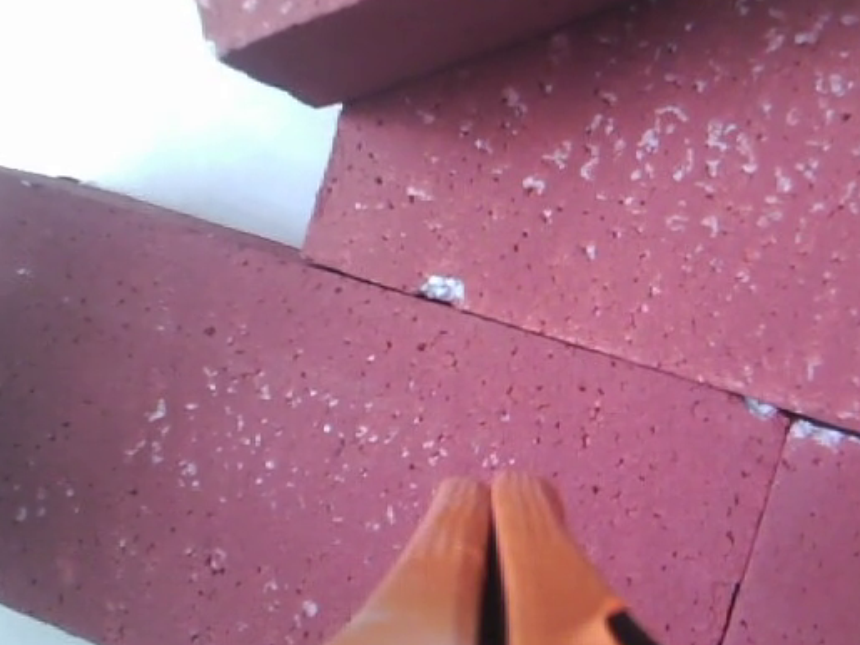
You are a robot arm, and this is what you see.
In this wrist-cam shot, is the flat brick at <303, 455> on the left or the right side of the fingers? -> left
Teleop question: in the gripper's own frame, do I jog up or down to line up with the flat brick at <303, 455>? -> down
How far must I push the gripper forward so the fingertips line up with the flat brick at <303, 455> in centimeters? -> 8.8 cm
